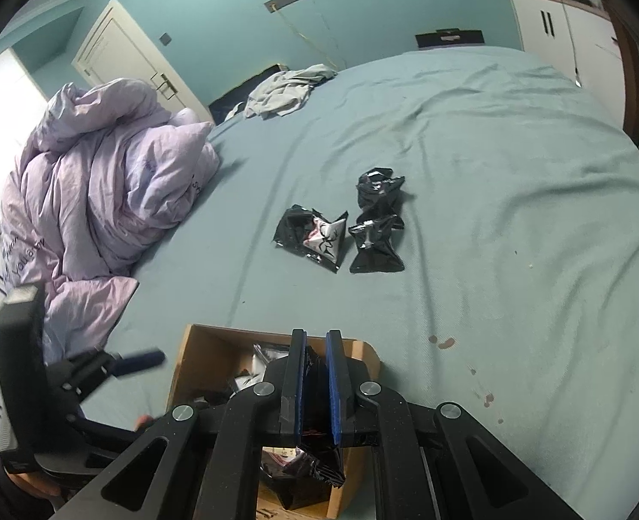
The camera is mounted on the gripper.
<question>Point to a teal bedsheet, then give the depth in inches.</question>
<answer>(509, 238), 9 inches</answer>
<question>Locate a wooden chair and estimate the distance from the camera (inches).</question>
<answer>The camera can't see the wooden chair from here.</answer>
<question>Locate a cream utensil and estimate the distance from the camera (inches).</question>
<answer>I don't see the cream utensil anywhere in the frame.</answer>
